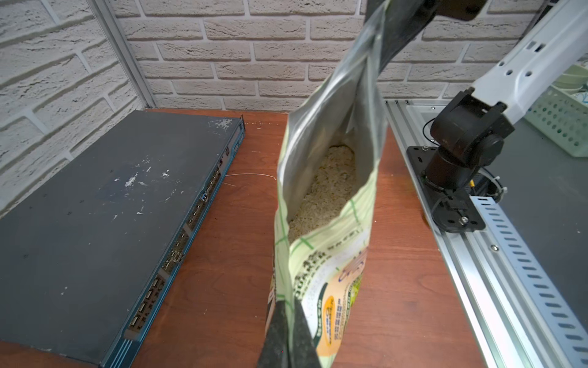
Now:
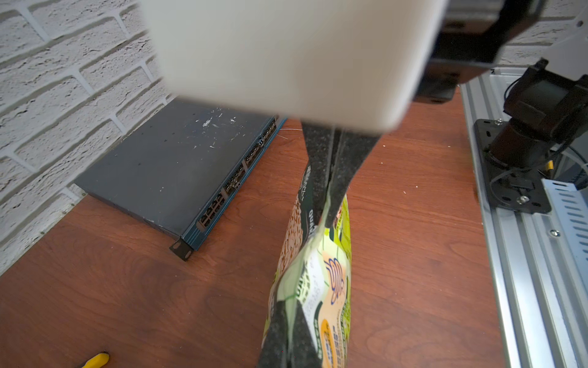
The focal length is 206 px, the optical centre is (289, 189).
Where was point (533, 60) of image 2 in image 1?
[434, 92]
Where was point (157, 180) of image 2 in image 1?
[57, 277]
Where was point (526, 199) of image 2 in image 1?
[466, 219]
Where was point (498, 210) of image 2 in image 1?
[447, 233]
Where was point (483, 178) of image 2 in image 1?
[427, 203]
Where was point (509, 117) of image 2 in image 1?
[433, 144]
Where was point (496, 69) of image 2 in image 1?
[409, 100]
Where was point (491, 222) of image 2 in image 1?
[445, 245]
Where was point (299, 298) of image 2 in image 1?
moved
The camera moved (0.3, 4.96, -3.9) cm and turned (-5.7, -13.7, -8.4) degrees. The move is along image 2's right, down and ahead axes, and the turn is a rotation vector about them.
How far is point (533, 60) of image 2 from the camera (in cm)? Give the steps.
Match in image 1: (434, 92)
Lens distortion: small, but non-square pixels can throw off triangulation
Depth by eye ≈ 47.8 cm
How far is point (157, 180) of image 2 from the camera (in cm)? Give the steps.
Match in image 1: (57, 277)
Lens distortion: small, but non-square pixels can throw off triangulation
Depth by eye ≈ 36.4 cm
